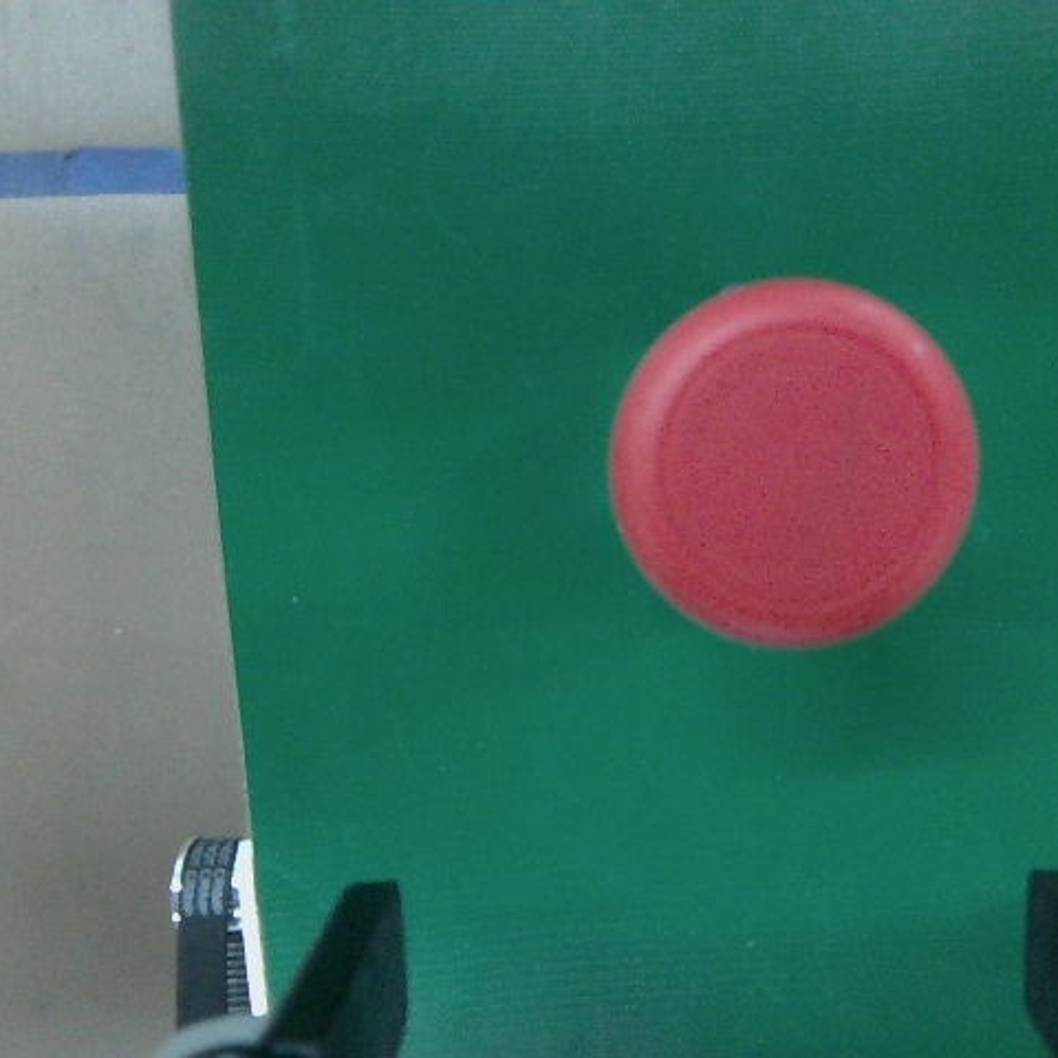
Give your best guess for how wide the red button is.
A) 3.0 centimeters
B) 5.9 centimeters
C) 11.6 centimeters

B

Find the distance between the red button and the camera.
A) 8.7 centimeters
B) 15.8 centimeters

B

